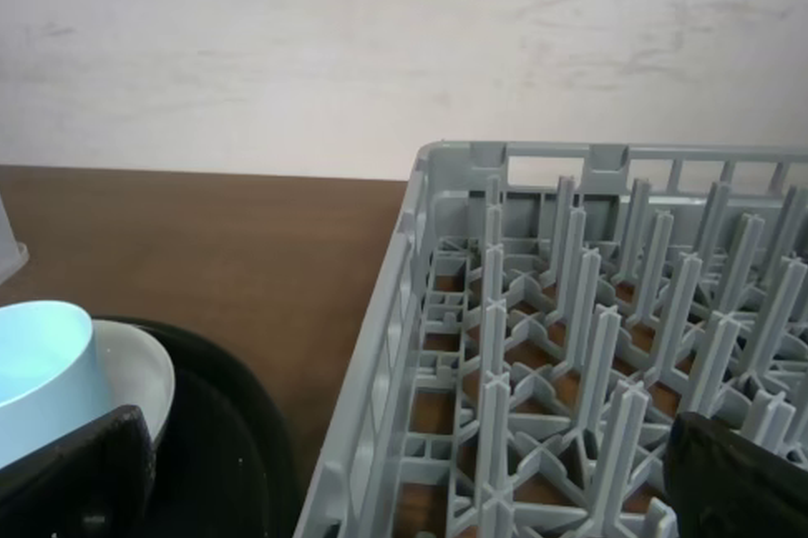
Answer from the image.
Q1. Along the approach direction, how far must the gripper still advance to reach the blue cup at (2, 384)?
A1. 0.138 m

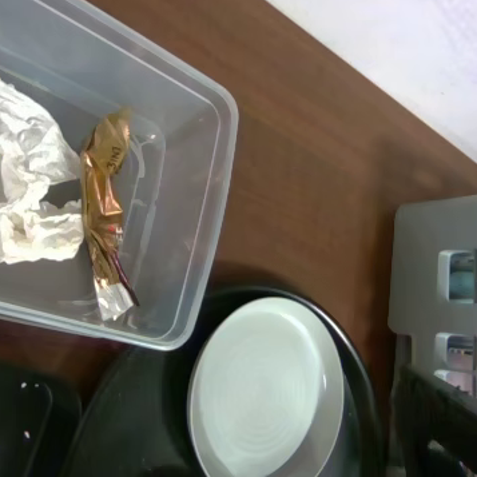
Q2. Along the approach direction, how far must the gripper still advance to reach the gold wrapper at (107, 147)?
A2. 0.254 m

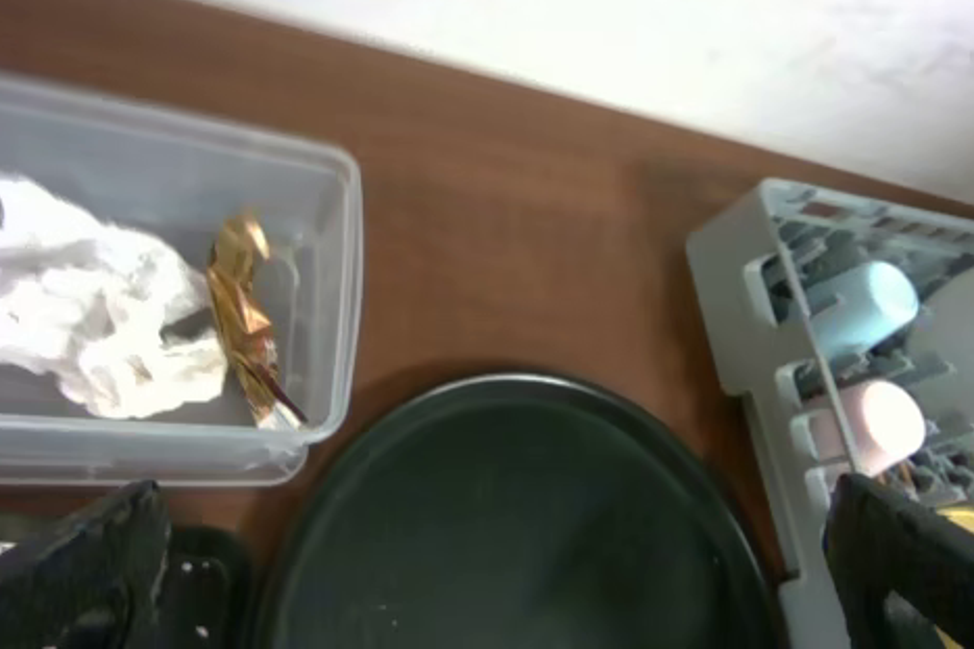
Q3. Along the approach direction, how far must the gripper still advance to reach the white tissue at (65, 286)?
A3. 0.266 m

